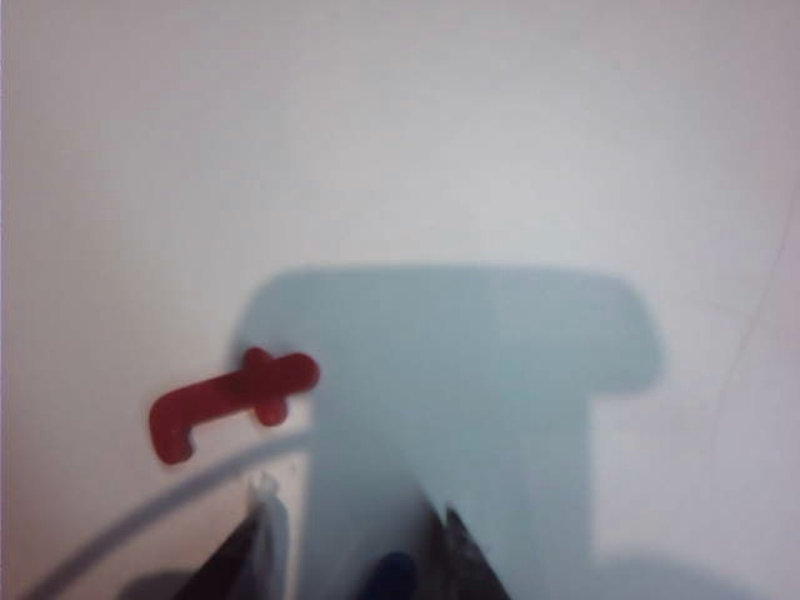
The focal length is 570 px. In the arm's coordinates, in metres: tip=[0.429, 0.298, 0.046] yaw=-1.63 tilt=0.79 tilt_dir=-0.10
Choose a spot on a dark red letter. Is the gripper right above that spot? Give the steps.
Dark red letter: at (231, 400)
Spot straight below the gripper: (357, 511)
Error right in the image ≈ -0.023 m
Error up in the image ≈ 0.020 m
Image right, in the arm's axes = (cos(yaw), sin(yaw)) = (cos(-1.63), sin(-1.63)) = (-0.059, -0.998)
Image up, in the arm's axes = (-sin(yaw), cos(yaw)) = (0.998, -0.059)
Move = error right * image right + error up * image up = -0.023 * (-0.059, -0.998) + 0.020 * (0.998, -0.059) = (0.021, 0.022) m
New position = tip + move = (0.429, 0.298) + (0.021, 0.022) = (0.450, 0.320) m
Length of the move = sqrt(0.021^2 + 0.022^2) = 0.030 m
Lined up (within 0.02 m)? 0.030 >= 0.02, so no
